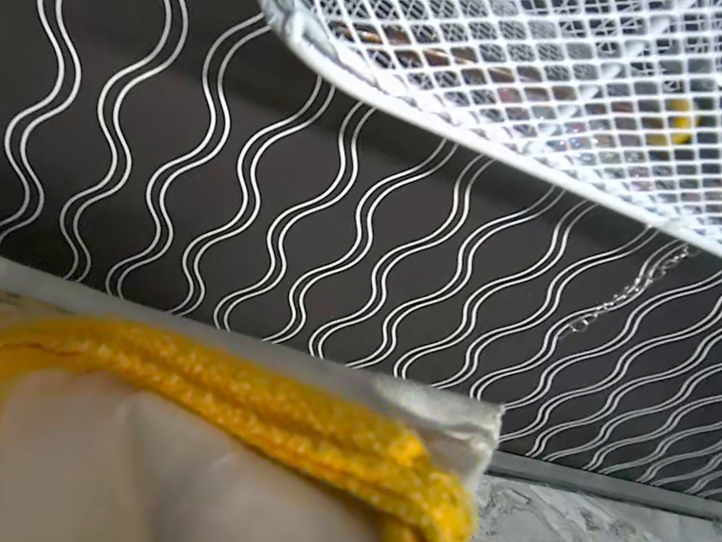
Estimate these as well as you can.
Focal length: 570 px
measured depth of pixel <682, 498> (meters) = 0.769
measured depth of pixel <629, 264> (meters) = 0.454
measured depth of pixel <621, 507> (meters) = 0.657
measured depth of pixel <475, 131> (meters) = 0.146
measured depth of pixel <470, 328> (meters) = 0.470
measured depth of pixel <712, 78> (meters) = 0.152
